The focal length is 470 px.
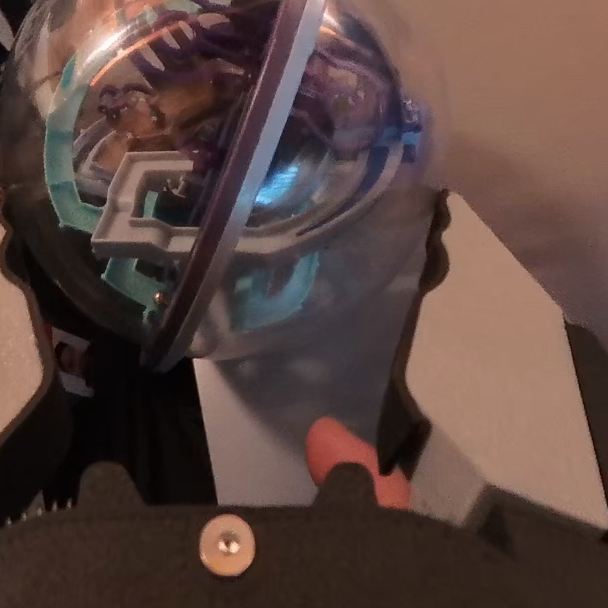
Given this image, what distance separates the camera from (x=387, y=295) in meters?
0.23

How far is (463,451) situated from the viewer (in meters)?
0.07

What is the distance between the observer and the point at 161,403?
43.9 centimetres

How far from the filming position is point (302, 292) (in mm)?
129

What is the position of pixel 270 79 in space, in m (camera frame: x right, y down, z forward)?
(-0.007, -0.046, 0.090)

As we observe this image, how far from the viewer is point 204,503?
0.37m

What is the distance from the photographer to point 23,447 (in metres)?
0.06

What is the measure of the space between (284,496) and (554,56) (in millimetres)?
249

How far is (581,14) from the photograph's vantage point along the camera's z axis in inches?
9.90

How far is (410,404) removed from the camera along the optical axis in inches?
2.99

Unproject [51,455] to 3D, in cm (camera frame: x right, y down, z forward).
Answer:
(-3.9, 2.3, 7.1)

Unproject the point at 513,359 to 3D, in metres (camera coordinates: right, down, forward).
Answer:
(0.032, 0.008, 0.086)

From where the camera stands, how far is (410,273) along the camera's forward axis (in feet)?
0.75
